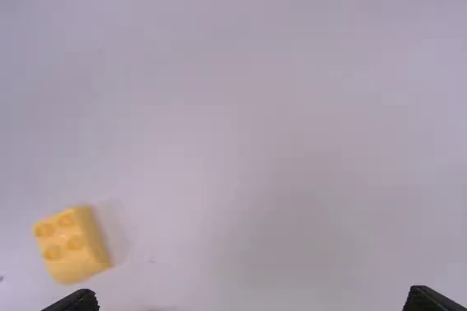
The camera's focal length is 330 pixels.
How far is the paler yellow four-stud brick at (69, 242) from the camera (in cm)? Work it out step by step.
Physical size: about 4.9 cm
Opposite edges: (59, 213), (83, 279)
Size in the image = sqrt((83 - 59)^2 + (279 - 213)^2) = 70 px
Depth = focal length * physical size / size in the image = 330 * 4.9 / 70 = 23.1 cm
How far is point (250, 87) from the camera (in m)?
0.24
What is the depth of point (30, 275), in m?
0.23
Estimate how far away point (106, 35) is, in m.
0.25
